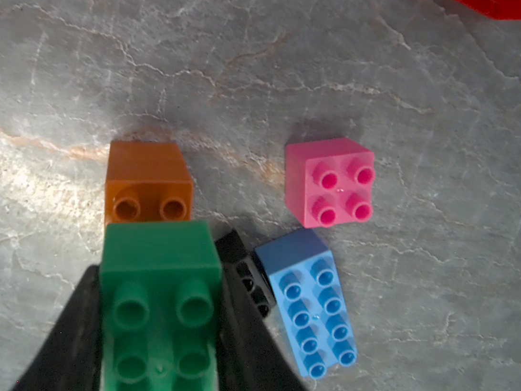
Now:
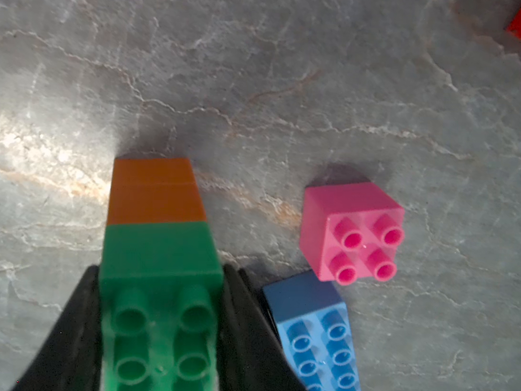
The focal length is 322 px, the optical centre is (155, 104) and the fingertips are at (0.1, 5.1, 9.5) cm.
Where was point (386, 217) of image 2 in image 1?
[357, 160]
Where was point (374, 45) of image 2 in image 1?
[333, 9]
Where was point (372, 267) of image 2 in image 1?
[350, 209]
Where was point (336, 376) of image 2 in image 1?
[330, 330]
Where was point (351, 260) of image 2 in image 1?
[330, 203]
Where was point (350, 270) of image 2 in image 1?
[330, 212]
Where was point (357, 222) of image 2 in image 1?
[332, 165]
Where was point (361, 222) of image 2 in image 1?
[336, 166]
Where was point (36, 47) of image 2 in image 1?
[40, 18]
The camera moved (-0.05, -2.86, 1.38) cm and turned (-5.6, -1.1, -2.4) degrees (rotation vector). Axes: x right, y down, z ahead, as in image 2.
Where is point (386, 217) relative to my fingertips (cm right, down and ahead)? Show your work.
Match in image 1: (357, 160)
Lens distortion: small
Without the rotation = (357, 160) rotated by (5.6, 1.1, 2.4) degrees = (361, 137)
Disparity in y = 137 - 217 = -80 px
Pixels from centre = 137 - 104 = 33 px
Depth = (focal length × move down - pixels from centre × move ahead) / disparity = (322 × (-2.86) - 33 × 1.38) / (-80) = (-920.92 - 45.54) / (-80) = -966.46 / (-80) = 12.1 cm
Right of the camera ≈ 8.7 cm
Down from the camera ≈ 4.0 cm
Offset = (right, down, depth) - fingertips = (8.7, 4.0, 12.1) - (0.1, 5.1, 9.5) = (8.6, -1.1, 2.6) cm
Would the fingertips close on that exact spot? no
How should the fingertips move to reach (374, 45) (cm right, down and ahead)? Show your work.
Match in image 1: (333, 9)
Lens distortion: small
Without the rotation = (333, 9) rotated by (5.6, 1.1, 2.4) degrees = (352, -19)
Disparity in y = -19 - 45 = -64 px
Pixels from centre = -19 - 104 = -123 px
Depth = (focal length × move down - pixels from centre × move ahead) / disparity = (322 × (-2.86) - (-123) × 1.38) / (-64) = (-920.92 - (-169.74)) / (-64) = -751.18 / (-64) = 11.7 cm
Right of the camera = (x - centre x) × depth / focal length = (374 - 155) × 11.7 / 322 = 8.0 cm
Down from the camera = (y - centre y) × depth / focal length = (45 - 104) × 11.7 / 322 = -2.1 cm
Offset = (right, down, depth) - fingertips = (8.0, -2.1, 11.7) - (0.1, 5.1, 9.5) = (7.9, -7.2, 2.2) cm
Would the fingertips close on that exact spot? no
